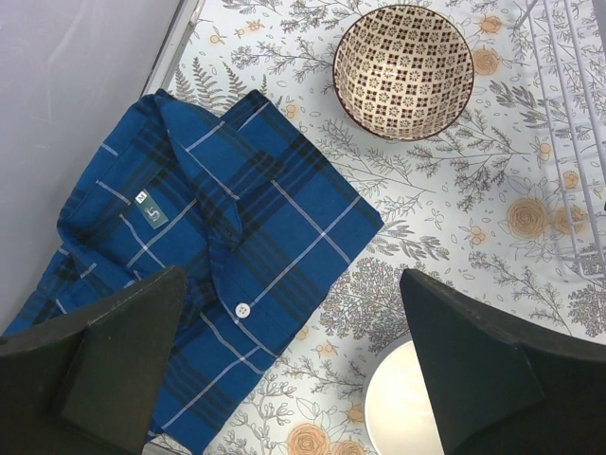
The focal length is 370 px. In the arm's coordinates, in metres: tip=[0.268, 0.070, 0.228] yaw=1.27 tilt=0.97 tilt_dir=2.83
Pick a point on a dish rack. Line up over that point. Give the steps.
Dish rack: at (583, 123)
Where the gripper would land: (292, 269)
Gap right in the image ≈ 0.286 m
Gap up in the image ≈ 0.143 m
Image right, in the arm's axes = (cos(yaw), sin(yaw)) = (cos(1.27), sin(1.27)) = (0.296, 0.955)
Image up, in the arm's axes = (-sin(yaw), cos(yaw)) = (-0.955, 0.296)
Move = gap right · image right + gap up · image up = 0.286 · (0.296, 0.955) + 0.143 · (-0.955, 0.296) = (-0.052, 0.315) m
New position = tip + move = (0.268, 0.070) + (-0.052, 0.315) = (0.216, 0.385) m
Distance to move = √((-0.052)² + 0.315²) = 0.319 m
Lined up to begin with (within 0.02 m)? 0.319 ≥ 0.02, so no
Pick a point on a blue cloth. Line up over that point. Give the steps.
Blue cloth: at (266, 227)
Where the gripper would land: (292, 269)
Gap right in the image ≈ -0.023 m
Gap up in the image ≈ 0.038 m
Image right, in the arm's axes = (cos(yaw), sin(yaw)) = (cos(1.27), sin(1.27)) = (0.296, 0.955)
Image up, in the arm's axes = (-sin(yaw), cos(yaw)) = (-0.955, 0.296)
Move = gap right · image right + gap up · image up = -0.023 · (0.296, 0.955) + 0.038 · (-0.955, 0.296) = (-0.043, -0.011) m
New position = tip + move = (0.268, 0.070) + (-0.043, -0.011) = (0.225, 0.059) m
Distance to move = √((-0.043)² + (-0.011)²) = 0.044 m
Lined up to begin with (within 0.02 m)? 0.044 ≥ 0.02, so no
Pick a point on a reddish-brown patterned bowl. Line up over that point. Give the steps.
Reddish-brown patterned bowl: at (402, 70)
Where the gripper would land: (292, 269)
Gap right in the image ≈ 0.106 m
Gap up in the image ≈ 0.190 m
Image right, in the arm's axes = (cos(yaw), sin(yaw)) = (cos(1.27), sin(1.27)) = (0.296, 0.955)
Image up, in the arm's axes = (-sin(yaw), cos(yaw)) = (-0.955, 0.296)
Move = gap right · image right + gap up · image up = 0.106 · (0.296, 0.955) + 0.190 · (-0.955, 0.296) = (-0.150, 0.157) m
New position = tip + move = (0.268, 0.070) + (-0.150, 0.157) = (0.118, 0.227) m
Distance to move = √((-0.150)² + 0.157²) = 0.217 m
Lined up to begin with (within 0.02 m)? 0.217 ≥ 0.02, so no
